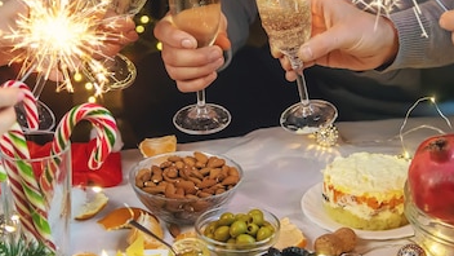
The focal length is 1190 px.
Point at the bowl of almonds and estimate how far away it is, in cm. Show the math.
Location: (185, 184)
Opposite edges: (133, 188), (243, 176)
Size in pixels = √((243 − 133)² + (188 − 176)²) = 111 px
Actual size ≈ 12.6 cm
Distance = focal length × actual size ÷ size in pixels = 1190 × 12.6 ÷ 111 = 135.1 cm
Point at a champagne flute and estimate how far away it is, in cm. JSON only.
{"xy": [196, 16], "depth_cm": 144.3}
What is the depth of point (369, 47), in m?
1.523
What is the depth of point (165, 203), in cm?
132.1
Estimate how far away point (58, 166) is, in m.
1.245
